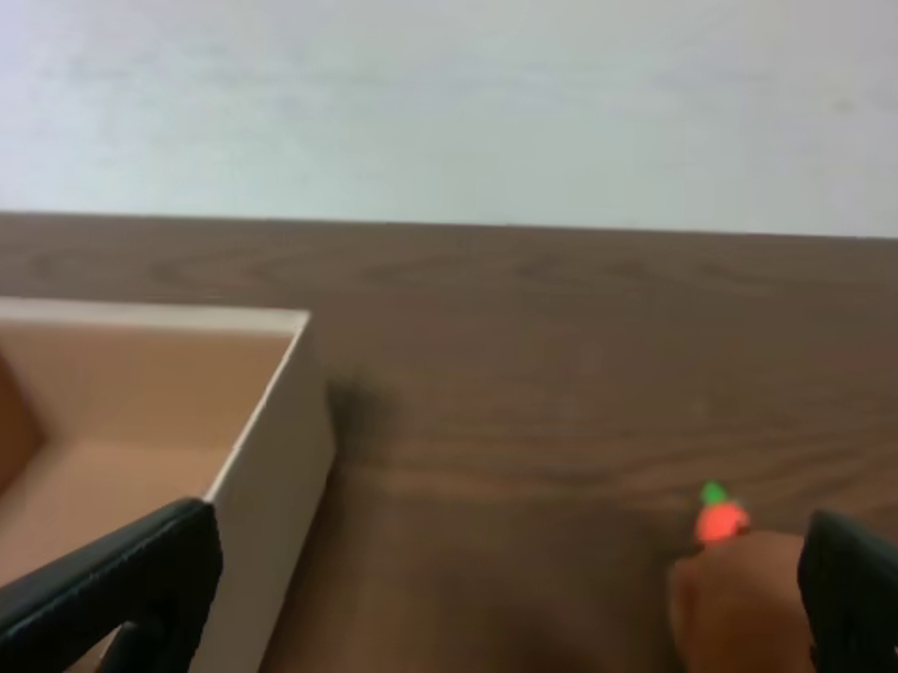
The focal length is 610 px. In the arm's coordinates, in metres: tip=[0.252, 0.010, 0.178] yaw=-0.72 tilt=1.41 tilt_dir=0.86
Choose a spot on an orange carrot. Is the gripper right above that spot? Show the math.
Orange carrot: at (720, 522)
Going straight down, the gripper lands: below the picture
Error right in the picture ≈ 0.094 m
Error up in the picture ≈ 0.124 m
Picture right, in the arm's axes = (cos(yaw), sin(yaw)) = (cos(-0.72), sin(-0.72)) = (0.752, -0.659)
Picture up, in the arm's axes = (-sin(yaw), cos(yaw)) = (0.659, 0.752)
Move = error right × picture right + error up × picture up = 0.094 × (0.752, -0.659) + 0.124 × (0.659, 0.752) = (0.152, 0.031) m
New position = tip + move = (0.252, 0.010) + (0.152, 0.031) = (0.404, 0.041) m
Length of the move = √(0.152² + 0.031²) = 0.155 m
Lined up (within 0.02 m)? 0.155 ≥ 0.02, so no
